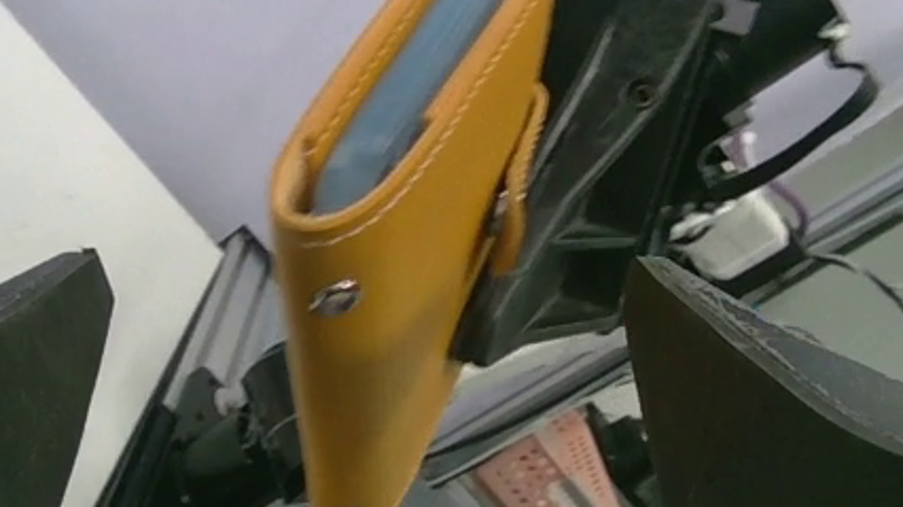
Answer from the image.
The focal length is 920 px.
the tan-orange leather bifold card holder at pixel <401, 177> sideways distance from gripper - right by 0.5cm
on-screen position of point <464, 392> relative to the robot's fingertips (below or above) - below
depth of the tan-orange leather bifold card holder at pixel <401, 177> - 12.4cm
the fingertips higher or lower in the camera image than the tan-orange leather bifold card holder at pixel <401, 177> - lower
